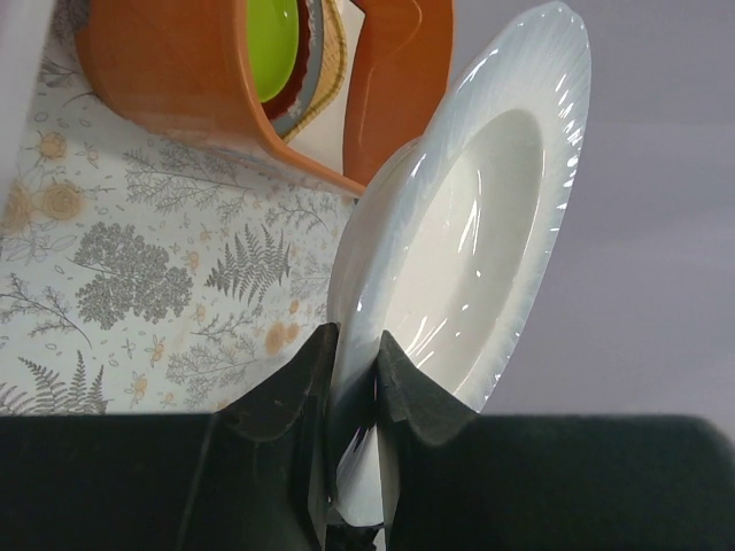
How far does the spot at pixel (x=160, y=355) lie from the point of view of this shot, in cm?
I'd say 44 cm.
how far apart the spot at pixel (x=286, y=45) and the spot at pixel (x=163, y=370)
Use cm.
~33 cm
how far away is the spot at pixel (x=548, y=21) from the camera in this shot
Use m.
0.13 m or so.
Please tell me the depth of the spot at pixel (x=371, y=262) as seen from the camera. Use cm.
Around 11 cm.
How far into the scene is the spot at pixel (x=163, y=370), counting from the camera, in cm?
About 45 cm from the camera.
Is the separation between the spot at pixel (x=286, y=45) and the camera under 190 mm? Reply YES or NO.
NO
